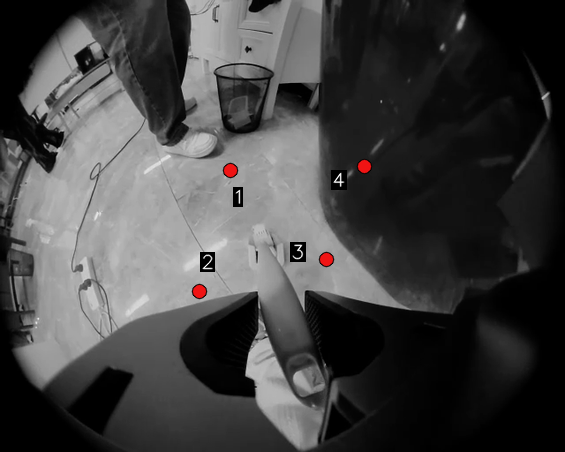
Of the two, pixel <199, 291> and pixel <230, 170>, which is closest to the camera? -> pixel <199, 291>
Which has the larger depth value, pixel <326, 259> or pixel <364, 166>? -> pixel <326, 259>
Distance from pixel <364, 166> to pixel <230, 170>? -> 18.8 inches
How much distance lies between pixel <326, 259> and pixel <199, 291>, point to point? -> 18.3 inches
